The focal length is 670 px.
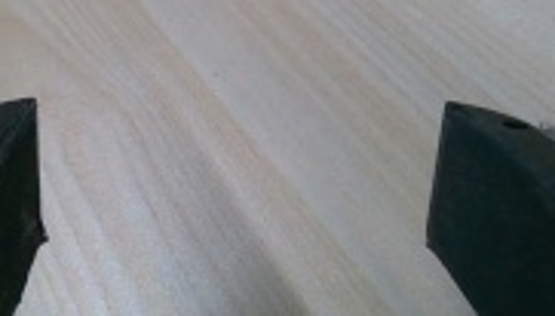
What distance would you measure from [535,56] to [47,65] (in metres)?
0.118

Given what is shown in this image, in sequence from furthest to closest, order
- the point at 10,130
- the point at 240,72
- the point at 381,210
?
the point at 240,72
the point at 381,210
the point at 10,130

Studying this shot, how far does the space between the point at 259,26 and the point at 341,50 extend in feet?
0.073

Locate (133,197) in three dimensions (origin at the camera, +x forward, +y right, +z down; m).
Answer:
(0.150, -0.033, 0.009)

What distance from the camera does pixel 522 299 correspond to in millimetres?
84

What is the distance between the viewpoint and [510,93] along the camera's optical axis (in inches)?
5.62

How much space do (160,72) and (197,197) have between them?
0.036 metres

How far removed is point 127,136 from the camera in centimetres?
15.8

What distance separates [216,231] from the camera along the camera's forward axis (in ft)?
0.469

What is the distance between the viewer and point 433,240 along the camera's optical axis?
117 mm

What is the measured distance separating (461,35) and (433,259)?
1.99 inches

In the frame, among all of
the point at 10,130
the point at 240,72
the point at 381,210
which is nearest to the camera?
the point at 10,130

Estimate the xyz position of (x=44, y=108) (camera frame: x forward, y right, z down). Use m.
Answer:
(0.167, -0.061, -0.013)

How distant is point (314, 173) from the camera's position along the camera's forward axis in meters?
0.144

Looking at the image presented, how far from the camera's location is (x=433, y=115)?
0.145 metres

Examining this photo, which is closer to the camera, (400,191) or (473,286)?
(473,286)

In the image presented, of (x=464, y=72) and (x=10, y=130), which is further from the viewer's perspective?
(x=464, y=72)

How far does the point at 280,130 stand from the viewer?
150mm

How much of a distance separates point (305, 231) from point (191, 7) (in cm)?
6.9

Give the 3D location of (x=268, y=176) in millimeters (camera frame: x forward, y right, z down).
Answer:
(146, -3, 4)

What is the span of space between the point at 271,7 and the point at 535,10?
58 mm

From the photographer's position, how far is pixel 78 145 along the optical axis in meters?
0.160

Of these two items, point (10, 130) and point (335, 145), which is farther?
point (335, 145)
